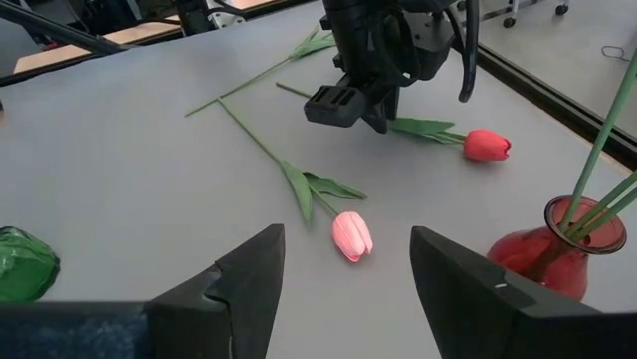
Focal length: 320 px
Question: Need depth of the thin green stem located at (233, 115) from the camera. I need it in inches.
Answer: 18.0 in.

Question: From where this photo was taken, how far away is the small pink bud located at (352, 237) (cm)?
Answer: 29.3 cm.

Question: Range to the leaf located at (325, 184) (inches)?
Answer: 14.0 in.

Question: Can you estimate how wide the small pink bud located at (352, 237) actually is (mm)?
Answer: 32 mm.

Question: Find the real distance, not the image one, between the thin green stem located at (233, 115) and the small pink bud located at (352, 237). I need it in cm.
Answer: 26.8 cm.

